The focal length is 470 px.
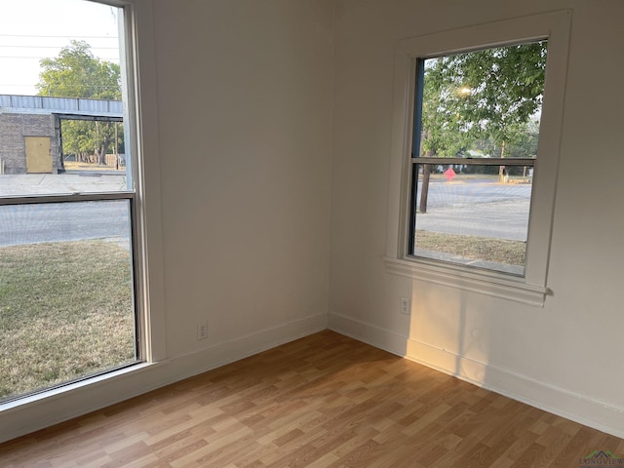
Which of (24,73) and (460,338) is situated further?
(460,338)

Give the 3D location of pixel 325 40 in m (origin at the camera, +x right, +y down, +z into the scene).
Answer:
(0.10, -1.45, 3.54)

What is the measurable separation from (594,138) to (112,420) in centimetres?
292

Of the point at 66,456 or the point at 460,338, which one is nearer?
the point at 66,456

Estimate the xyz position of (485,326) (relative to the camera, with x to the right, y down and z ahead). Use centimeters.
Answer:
(108, 58, 296)

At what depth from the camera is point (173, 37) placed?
2684 millimetres

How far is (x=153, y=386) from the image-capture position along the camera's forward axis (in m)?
2.86

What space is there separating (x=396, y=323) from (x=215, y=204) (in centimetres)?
155

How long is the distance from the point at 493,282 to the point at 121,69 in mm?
2459

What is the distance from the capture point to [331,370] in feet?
10.4

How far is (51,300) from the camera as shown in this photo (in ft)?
8.11

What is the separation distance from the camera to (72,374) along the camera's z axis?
259 cm

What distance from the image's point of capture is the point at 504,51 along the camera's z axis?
275cm

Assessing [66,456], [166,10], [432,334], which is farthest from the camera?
[432,334]

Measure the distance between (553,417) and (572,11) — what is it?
2183 millimetres

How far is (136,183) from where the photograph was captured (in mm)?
2674

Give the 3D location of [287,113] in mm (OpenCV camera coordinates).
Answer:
(-177, -859, 3373)

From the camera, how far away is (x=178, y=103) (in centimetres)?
276

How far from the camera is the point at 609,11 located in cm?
234

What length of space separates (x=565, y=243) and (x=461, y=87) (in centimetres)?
113

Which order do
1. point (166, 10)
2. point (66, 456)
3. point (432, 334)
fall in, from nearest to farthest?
point (66, 456)
point (166, 10)
point (432, 334)

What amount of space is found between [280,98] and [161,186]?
1.09m
